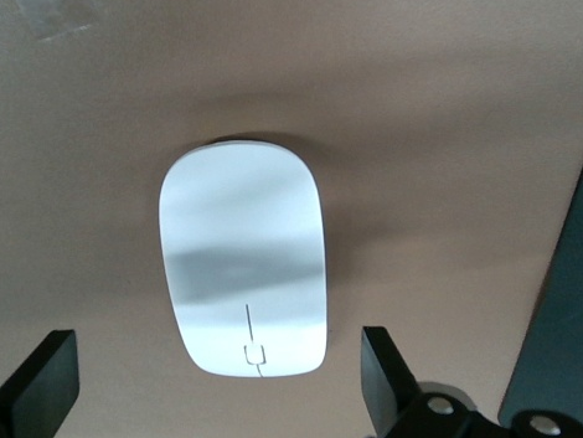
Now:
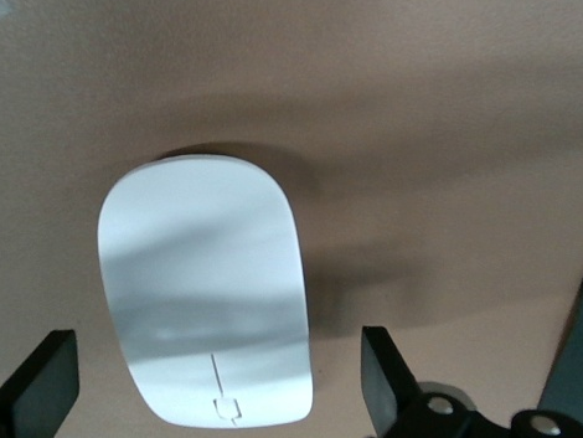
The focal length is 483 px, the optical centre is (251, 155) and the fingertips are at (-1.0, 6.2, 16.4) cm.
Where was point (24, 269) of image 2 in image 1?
[87, 234]
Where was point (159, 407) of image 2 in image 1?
[196, 354]
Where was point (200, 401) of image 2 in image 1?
[232, 346]
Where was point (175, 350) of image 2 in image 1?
[218, 297]
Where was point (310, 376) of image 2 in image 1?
[325, 328]
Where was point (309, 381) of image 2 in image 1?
[324, 332]
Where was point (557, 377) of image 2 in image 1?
[532, 341]
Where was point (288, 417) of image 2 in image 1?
[304, 367]
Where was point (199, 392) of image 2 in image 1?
[236, 335]
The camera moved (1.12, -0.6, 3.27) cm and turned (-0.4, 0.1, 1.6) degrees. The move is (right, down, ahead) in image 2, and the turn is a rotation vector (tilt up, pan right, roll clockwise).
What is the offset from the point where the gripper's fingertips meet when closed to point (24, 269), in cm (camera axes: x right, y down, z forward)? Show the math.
In image 1: (87, 234)
Lens distortion: small
Without the rotation = (87, 234) rotated by (0.4, -0.1, -1.6) degrees = (88, 235)
Disparity in x = 88 - 24 = 64 px
Pixels from centre = 88 - 251 = -163 px
Depth = (focal length · move right - pixels from centre · move ahead) / disparity = (483 · 1.12 - (-163) · 3.27) / 64 = (540.96 - (-533.01)) / 64 = 1073.97 / 64 = 16.8 cm
Right of the camera ≈ -8.0 cm
Down from the camera ≈ 4.0 cm
Offset = (right, down, depth) - fingertips = (-8.0, 4.0, 16.8) - (-1.0, 6.2, 16.4) = (-7.0, -2.2, 0.4) cm
If I closed now, would that point be between the fingertips? no
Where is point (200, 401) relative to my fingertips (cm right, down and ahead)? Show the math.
In image 1: (232, 346)
Lens distortion: small
Without the rotation = (232, 346) rotated by (0.4, -0.1, -1.6) degrees = (236, 343)
Disparity in y = 343 - 401 = -58 px
Pixels from centre = 343 - 155 = 188 px
Depth = (focal length · move down - pixels from centre · move ahead) / disparity = (483 · (-0.6) - 188 · 3.27) / (-58) = (-289.8 - 614.76) / (-58) = -904.56 / (-58) = 15.6 cm
Right of the camera = (x - centre x) · depth / focal length = (200 - 251) · 15.6 / 483 = -1.6 cm
Down from the camera = (y - centre y) · depth / focal length = (401 - 155) · 15.6 / 483 = 7.9 cm
Offset = (right, down, depth) - fingertips = (-1.6, 7.9, 15.6) - (-1.0, 6.2, 16.4) = (-0.6, 1.7, -0.8) cm
If I closed now, would that point be between the fingertips? maybe
